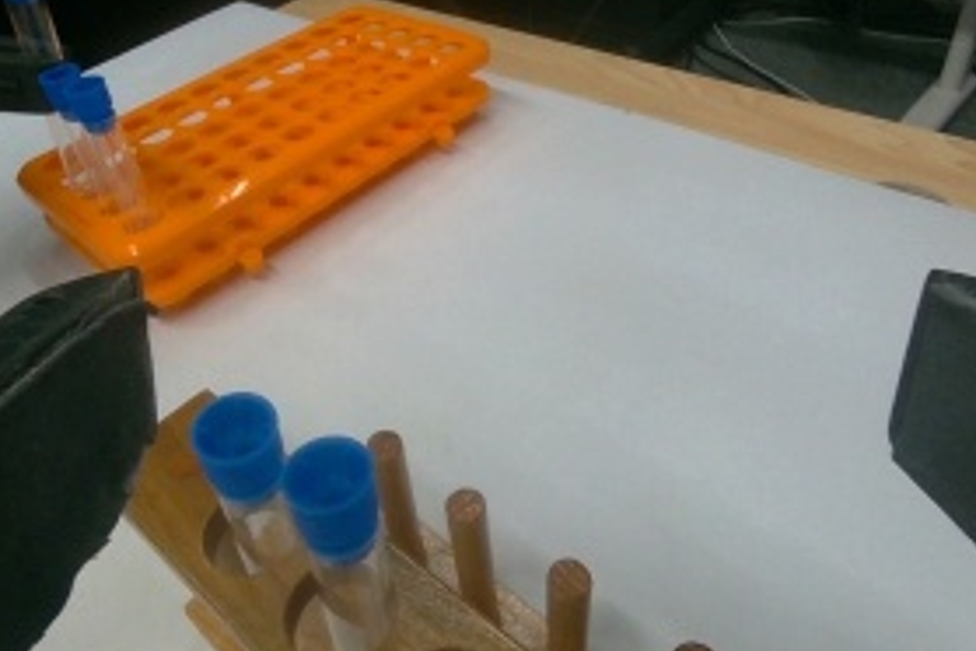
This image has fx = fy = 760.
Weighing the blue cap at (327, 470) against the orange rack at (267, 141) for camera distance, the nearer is the blue cap.
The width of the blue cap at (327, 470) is 1.4cm.
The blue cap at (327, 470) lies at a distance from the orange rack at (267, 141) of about 27.4cm.
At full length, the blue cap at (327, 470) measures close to 2.1cm.
